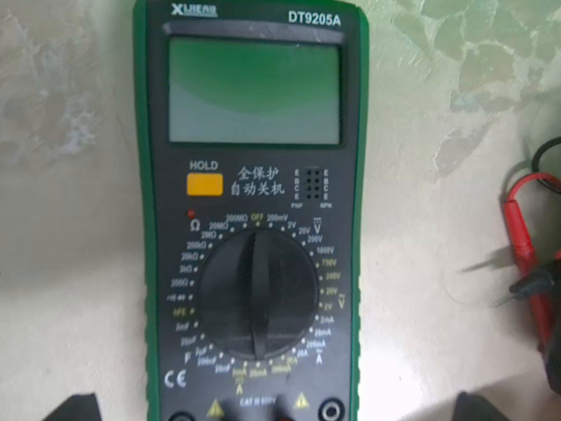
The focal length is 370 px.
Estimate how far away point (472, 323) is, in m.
0.17
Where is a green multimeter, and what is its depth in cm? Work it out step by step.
Pixel: (252, 64)
Opposite edges: (145, 235), (358, 235)
Size in the image = 358 - 145 = 213 px
True size ≈ 7.6 cm
Depth = focal length × true size / size in the image = 370 × 7.6 / 213 = 13.2 cm
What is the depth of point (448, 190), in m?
0.17
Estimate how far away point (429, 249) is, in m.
0.17
